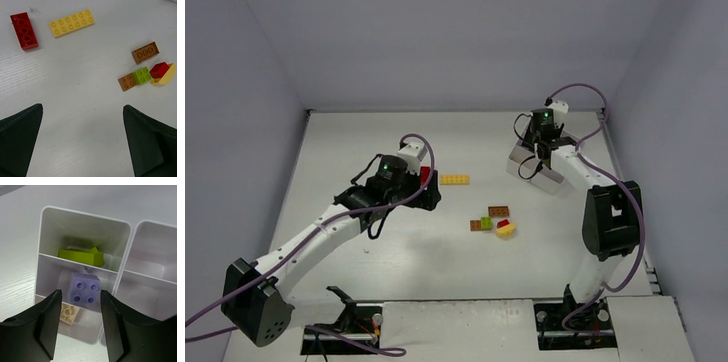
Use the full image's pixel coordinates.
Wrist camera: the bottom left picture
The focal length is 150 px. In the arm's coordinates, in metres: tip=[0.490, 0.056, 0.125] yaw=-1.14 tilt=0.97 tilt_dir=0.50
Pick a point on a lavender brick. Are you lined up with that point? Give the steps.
Lavender brick: at (85, 287)
Spot straight below the gripper: (82, 292)
Gap right in the image: about 0.003 m
Gap up in the image: about 0.005 m
Image right, in the arm's axes = (cos(yaw), sin(yaw)) = (cos(-1.14), sin(-1.14)) = (0.418, -0.909)
Image up, in the arm's axes = (-sin(yaw), cos(yaw)) = (0.909, 0.418)
Move = gap right * image right + gap up * image up = 0.003 * (0.418, -0.909) + 0.005 * (0.909, 0.418) = (0.006, -0.001) m
Goal = tip + move = (0.490, 0.056) + (0.006, -0.001) = (0.496, 0.055) m
Distance to move = sqrt(0.006^2 + (-0.001)^2) = 0.006 m
Lined up (within 0.02 m)? 0.006 < 0.02, so yes
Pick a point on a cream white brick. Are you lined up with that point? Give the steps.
Cream white brick: at (68, 313)
Spot straight below the gripper: (82, 292)
Gap right in the image: about -0.032 m
Gap up in the image: about -0.037 m
Image right, in the arm's axes = (cos(yaw), sin(yaw)) = (cos(-1.14), sin(-1.14)) = (0.418, -0.909)
Image up, in the arm's axes = (-sin(yaw), cos(yaw)) = (0.909, 0.418)
Move = gap right * image right + gap up * image up = -0.032 * (0.418, -0.909) + (-0.037) * (0.909, 0.418) = (-0.047, 0.014) m
Goal = tip + move = (0.490, 0.056) + (-0.047, 0.014) = (0.443, 0.070) m
Distance to move = sqrt((-0.047)^2 + 0.014^2) = 0.049 m
Lined up (within 0.02 m)? 0.049 >= 0.02, so no
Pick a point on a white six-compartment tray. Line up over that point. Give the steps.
White six-compartment tray: at (42, 240)
Spot straight below the gripper: (82, 292)
Gap right in the image: about -0.044 m
Gap up in the image: about 0.059 m
Image right, in the arm's axes = (cos(yaw), sin(yaw)) = (cos(-1.14), sin(-1.14)) = (0.418, -0.909)
Image up, in the arm's axes = (-sin(yaw), cos(yaw)) = (0.909, 0.418)
Move = gap right * image right + gap up * image up = -0.044 * (0.418, -0.909) + 0.059 * (0.909, 0.418) = (0.035, 0.065) m
Goal = tip + move = (0.490, 0.056) + (0.035, 0.065) = (0.525, 0.121) m
Distance to move = sqrt(0.035^2 + 0.065^2) = 0.074 m
Lined up before the move (within 0.02 m)? 0.074 >= 0.02, so no
